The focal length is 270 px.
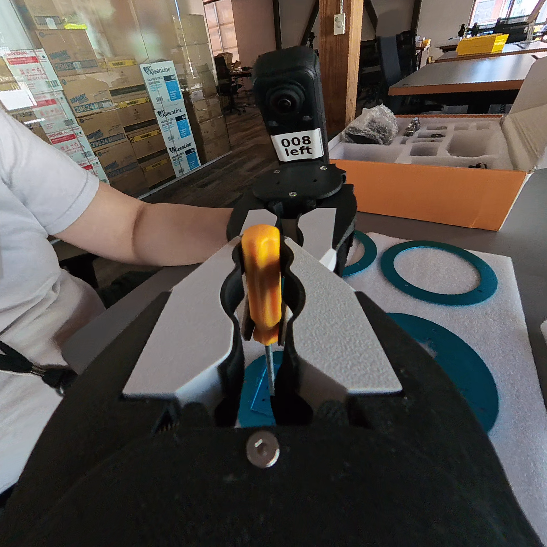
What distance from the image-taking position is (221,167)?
3.050m

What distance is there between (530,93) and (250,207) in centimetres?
64.6

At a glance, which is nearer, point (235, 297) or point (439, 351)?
point (235, 297)

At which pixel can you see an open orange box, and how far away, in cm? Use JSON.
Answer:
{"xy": [434, 192], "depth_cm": 38.8}

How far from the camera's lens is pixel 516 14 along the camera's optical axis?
4.788 m

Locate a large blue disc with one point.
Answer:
(455,370)

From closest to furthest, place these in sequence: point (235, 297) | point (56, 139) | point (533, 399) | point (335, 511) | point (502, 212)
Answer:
point (335, 511) < point (235, 297) < point (533, 399) < point (502, 212) < point (56, 139)

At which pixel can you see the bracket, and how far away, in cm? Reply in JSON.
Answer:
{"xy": [259, 392], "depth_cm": 23.2}

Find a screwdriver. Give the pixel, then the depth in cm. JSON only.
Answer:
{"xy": [261, 283], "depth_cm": 12.6}

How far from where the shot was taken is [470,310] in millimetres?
281

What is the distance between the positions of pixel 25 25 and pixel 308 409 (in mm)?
2666

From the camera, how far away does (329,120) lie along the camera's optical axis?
2.534 m

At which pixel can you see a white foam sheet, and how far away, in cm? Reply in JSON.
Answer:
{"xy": [490, 315], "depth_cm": 27.4}

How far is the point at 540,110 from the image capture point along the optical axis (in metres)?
0.490

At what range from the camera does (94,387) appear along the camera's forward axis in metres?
0.065

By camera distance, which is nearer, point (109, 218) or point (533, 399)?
point (533, 399)

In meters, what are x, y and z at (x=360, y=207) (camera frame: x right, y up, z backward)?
(0.146, 0.115, -0.458)

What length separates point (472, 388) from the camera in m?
0.222

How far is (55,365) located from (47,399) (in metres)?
0.035

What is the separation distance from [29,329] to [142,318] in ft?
1.039

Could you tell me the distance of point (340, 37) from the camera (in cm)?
209.7

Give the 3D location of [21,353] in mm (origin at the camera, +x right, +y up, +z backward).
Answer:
(-264, -82, -280)
